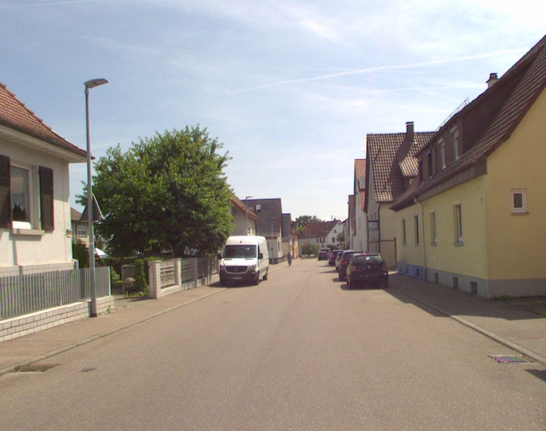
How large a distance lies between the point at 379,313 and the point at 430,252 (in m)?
9.33

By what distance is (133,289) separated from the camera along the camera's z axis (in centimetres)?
2104

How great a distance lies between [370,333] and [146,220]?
1668cm

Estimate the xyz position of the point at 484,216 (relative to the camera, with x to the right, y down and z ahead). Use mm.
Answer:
(5906, 39, 13020)

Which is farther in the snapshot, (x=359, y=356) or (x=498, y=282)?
(x=498, y=282)

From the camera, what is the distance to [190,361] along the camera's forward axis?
7051 millimetres

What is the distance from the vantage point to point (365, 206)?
147 feet

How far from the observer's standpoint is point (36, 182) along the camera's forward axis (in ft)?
43.1

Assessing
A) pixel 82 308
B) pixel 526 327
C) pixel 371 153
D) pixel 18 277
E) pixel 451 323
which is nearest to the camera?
pixel 526 327

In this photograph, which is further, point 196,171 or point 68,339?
point 196,171

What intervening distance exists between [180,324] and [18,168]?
19.1 ft

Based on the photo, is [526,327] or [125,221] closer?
[526,327]

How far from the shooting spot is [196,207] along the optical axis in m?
26.4

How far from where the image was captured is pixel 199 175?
81.2 ft

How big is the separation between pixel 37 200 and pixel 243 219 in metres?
36.4

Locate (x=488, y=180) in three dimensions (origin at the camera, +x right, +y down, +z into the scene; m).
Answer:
(5.98, -0.94, 13.04)

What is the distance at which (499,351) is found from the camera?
6.76 m

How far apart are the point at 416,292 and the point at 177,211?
12015mm

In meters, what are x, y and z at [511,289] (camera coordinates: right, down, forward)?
(6.41, 1.96, 12.36)

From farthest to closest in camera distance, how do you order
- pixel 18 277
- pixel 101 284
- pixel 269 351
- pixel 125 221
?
pixel 125 221, pixel 101 284, pixel 18 277, pixel 269 351

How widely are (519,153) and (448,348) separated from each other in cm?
814

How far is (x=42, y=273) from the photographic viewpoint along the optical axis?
37.0ft

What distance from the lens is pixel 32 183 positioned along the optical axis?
43.1 feet
